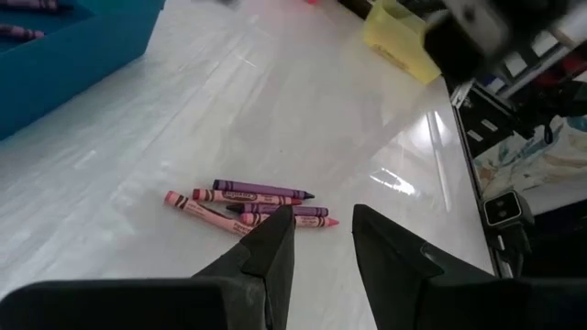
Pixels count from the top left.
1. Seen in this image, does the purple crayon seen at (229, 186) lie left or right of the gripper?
left
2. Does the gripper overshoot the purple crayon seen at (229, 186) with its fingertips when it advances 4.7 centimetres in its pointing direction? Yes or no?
no
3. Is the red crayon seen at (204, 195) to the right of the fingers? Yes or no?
no
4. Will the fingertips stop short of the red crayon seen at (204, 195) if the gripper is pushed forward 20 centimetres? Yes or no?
no
